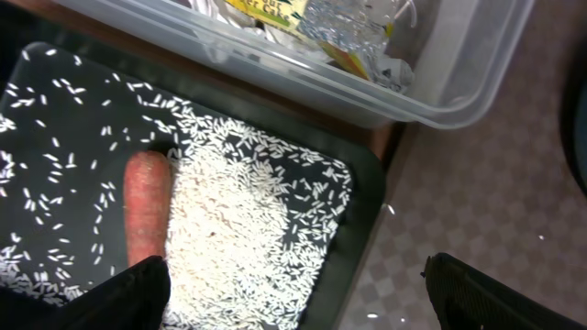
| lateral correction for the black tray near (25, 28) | left |
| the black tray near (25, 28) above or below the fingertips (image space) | above |
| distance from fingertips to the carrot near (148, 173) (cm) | 12.7 |
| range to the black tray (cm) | 20.0 |
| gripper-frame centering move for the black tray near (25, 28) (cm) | 18.2 to the left, 6.7 up |
